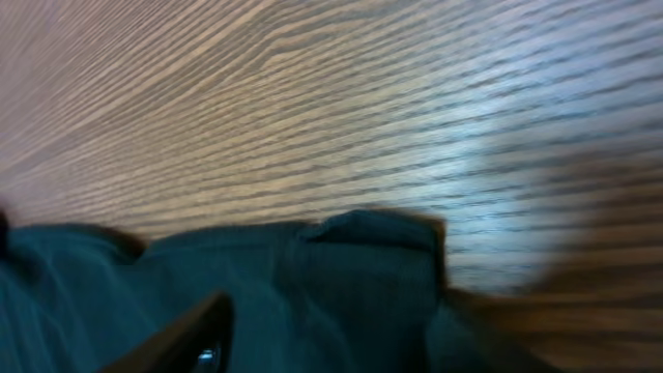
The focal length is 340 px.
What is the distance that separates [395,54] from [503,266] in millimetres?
69

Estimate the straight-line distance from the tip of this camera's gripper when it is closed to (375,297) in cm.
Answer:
1.9

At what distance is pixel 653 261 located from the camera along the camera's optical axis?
0.074 metres

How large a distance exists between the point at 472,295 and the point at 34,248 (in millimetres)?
293

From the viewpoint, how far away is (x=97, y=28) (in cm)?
19.9

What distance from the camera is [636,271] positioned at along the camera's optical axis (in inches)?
2.97

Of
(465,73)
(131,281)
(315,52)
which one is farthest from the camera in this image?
(131,281)

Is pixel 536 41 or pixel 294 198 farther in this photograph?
pixel 294 198

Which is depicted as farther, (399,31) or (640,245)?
(399,31)

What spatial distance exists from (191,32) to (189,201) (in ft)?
0.257

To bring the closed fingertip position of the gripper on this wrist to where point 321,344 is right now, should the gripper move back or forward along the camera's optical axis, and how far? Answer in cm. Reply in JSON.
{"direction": "forward", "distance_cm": 2.1}

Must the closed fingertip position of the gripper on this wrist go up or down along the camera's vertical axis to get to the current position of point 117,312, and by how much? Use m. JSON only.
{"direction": "down", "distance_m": 0.036}

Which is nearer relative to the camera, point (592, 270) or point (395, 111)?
point (592, 270)

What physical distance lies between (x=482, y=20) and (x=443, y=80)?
0.018m

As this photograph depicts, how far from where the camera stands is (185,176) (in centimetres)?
15.7

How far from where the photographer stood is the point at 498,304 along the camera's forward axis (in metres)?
0.090

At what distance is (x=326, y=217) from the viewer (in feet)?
0.386

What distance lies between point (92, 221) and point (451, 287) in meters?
0.210

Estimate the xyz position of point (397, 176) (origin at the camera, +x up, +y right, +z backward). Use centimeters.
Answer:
(0.3, 2.1, -10.4)

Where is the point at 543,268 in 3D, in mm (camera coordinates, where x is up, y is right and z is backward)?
(-21, 54, -84)

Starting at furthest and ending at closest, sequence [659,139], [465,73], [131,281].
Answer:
[131,281]
[465,73]
[659,139]

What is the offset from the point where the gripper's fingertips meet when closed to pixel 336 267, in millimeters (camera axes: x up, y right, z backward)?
(7, 3, -18)

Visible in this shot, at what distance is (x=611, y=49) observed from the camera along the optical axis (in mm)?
77

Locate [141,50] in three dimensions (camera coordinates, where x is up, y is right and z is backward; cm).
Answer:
(7.1, -9.9, -17.6)

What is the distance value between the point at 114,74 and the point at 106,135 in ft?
0.117

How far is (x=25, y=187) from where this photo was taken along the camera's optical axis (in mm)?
260

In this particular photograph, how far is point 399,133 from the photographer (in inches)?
4.09
